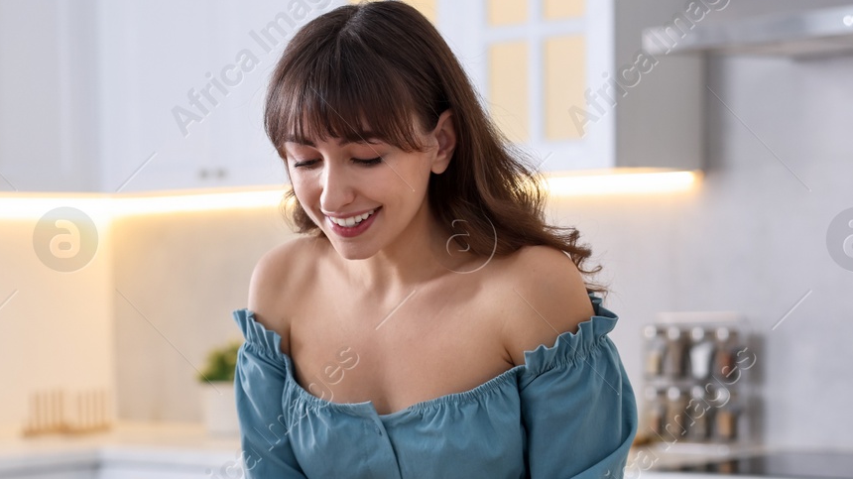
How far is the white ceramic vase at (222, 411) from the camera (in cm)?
430.5
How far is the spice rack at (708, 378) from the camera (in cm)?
365.6
